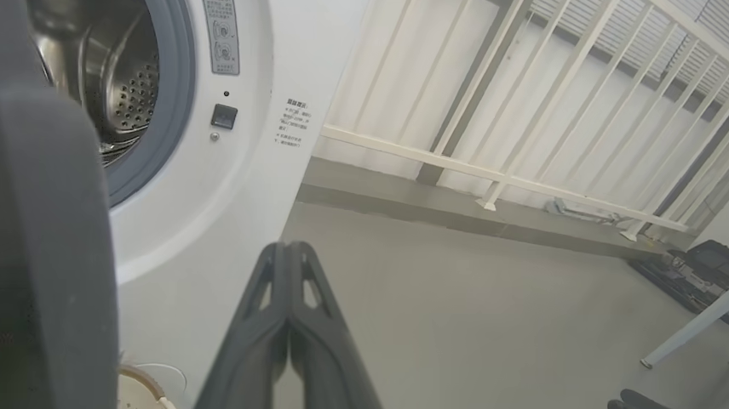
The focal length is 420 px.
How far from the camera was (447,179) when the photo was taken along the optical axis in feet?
5.602

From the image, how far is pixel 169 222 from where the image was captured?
16.13 inches

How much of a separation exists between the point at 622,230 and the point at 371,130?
51.29 inches

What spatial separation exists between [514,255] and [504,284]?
0.262 metres

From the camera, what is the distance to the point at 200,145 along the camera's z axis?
38.1cm

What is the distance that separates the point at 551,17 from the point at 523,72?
18.3 centimetres

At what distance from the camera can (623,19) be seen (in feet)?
4.889

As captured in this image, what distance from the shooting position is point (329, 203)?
139.4 centimetres

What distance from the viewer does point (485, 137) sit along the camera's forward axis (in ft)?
5.129

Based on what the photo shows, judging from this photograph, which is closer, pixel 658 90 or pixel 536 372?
pixel 536 372

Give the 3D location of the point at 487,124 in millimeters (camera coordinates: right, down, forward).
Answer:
(425, -279, 1554)

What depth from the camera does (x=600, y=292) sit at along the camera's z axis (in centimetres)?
162.2

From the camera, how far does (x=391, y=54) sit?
1.340m

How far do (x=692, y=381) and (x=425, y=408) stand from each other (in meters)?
0.962

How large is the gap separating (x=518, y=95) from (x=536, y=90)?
0.068 m

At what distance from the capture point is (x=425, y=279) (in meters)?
1.217

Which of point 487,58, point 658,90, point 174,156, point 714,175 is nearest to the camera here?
point 174,156

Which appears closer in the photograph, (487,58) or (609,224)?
(487,58)

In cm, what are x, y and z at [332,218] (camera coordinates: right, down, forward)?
(-9.7, 4.4, 131.0)

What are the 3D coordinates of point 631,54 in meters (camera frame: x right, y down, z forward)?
(0.923, -0.524, 1.583)

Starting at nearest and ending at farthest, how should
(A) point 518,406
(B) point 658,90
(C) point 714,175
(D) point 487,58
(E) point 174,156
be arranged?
(E) point 174,156, (A) point 518,406, (D) point 487,58, (B) point 658,90, (C) point 714,175

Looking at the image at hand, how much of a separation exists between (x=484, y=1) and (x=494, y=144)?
1.626 feet

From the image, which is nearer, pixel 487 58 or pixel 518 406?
pixel 518 406
